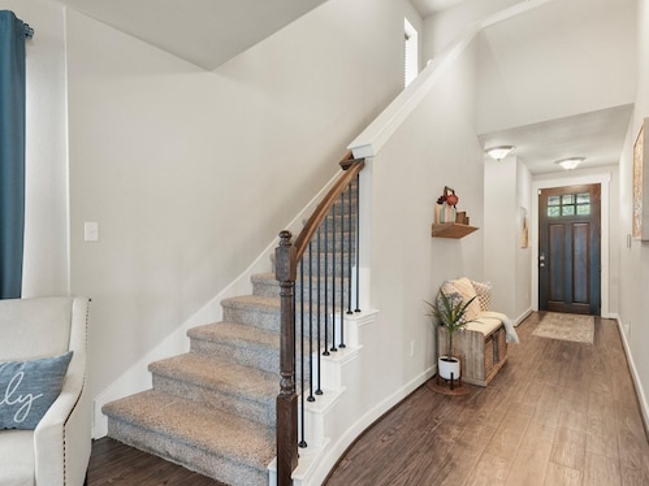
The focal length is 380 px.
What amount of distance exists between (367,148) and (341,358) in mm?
1351

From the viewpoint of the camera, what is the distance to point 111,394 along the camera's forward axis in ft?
7.53

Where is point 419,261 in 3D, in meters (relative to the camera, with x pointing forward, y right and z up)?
(3.32, 0.79, -0.16)

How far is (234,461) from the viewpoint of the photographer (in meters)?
1.85

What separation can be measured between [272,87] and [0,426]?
3.10 m

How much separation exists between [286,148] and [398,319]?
1.91m

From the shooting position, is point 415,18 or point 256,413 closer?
point 256,413

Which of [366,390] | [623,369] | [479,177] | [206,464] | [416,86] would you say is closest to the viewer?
[206,464]

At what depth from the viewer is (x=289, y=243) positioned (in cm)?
177

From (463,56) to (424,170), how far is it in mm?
1768

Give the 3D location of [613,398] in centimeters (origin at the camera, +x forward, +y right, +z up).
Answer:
(325, 228, -124)

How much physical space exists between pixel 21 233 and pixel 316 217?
158 centimetres

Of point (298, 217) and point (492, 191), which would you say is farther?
point (492, 191)

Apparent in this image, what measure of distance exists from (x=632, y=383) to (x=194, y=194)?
13.4 ft

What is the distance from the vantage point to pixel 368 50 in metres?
4.88

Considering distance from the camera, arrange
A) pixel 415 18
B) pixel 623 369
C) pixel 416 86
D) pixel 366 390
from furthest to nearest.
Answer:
1. pixel 415 18
2. pixel 623 369
3. pixel 416 86
4. pixel 366 390

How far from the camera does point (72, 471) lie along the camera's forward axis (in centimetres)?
139

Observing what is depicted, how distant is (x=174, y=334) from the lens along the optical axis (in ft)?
8.77

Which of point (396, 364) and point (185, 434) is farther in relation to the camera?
point (396, 364)

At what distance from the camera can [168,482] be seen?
6.15 feet

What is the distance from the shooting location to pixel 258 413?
211 centimetres

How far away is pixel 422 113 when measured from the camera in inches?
130

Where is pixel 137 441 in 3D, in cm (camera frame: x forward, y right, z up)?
(215, -113, -119)
